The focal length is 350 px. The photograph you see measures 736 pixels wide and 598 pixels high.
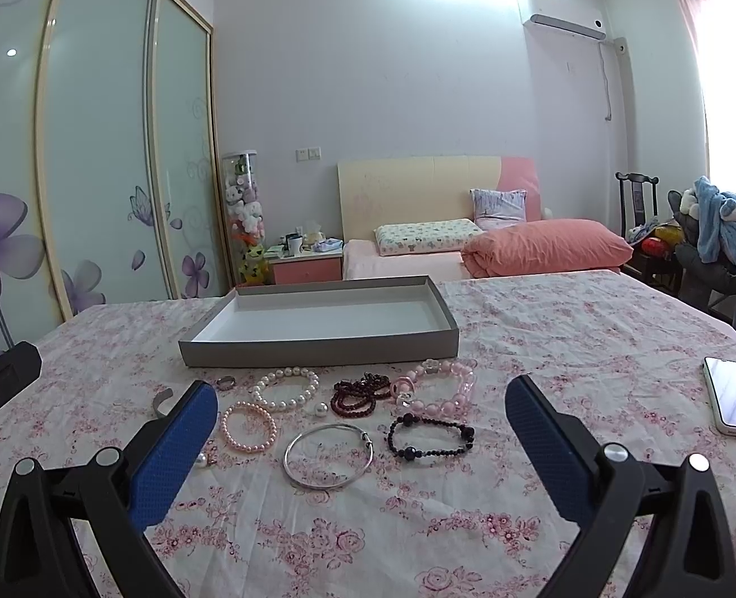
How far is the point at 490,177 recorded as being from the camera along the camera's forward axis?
229.5 centimetres

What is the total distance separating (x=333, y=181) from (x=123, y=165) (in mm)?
1461

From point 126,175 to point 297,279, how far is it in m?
1.233

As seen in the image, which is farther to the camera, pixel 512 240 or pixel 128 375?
pixel 512 240

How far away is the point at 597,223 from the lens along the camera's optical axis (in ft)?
4.422

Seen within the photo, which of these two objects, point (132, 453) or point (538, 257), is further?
point (538, 257)

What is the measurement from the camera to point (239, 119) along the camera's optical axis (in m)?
2.149

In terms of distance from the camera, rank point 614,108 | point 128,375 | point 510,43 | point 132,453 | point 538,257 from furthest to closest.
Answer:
1. point 614,108
2. point 510,43
3. point 538,257
4. point 128,375
5. point 132,453

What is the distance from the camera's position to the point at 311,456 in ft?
0.826

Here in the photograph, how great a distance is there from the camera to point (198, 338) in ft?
1.388

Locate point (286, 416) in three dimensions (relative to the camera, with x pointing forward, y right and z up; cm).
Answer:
(30.1, -7.4, -10.8)

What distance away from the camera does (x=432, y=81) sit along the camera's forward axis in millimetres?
2128

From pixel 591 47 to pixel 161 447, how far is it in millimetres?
3594

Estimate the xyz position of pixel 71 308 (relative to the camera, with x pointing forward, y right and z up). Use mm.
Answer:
(887, -1032, -49)

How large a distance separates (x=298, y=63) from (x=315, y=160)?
75.6 centimetres

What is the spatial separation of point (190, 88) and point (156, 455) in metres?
2.440

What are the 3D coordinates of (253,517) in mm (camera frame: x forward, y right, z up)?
(192, -76, -149)

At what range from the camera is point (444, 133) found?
2.265m

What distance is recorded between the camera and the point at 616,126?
224.3 centimetres

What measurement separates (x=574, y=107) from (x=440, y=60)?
121.5cm

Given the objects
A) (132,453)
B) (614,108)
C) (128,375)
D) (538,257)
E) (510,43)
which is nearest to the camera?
(132,453)

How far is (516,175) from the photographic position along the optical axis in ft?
7.524

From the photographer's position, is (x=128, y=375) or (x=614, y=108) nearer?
(x=128, y=375)
